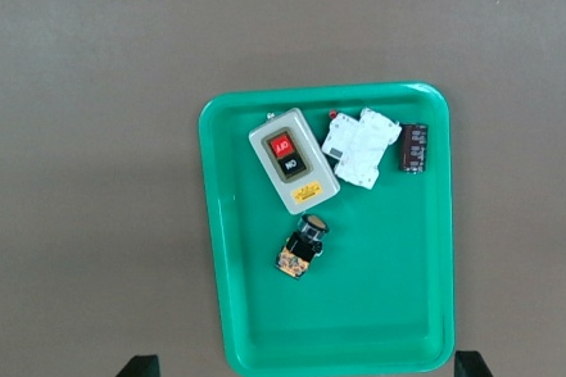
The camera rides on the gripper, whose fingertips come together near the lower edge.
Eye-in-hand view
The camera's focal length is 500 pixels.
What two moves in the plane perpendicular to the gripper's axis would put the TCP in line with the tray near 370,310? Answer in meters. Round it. right: 0.04, down: 0.14
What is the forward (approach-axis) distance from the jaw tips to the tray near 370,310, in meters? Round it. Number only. 0.42
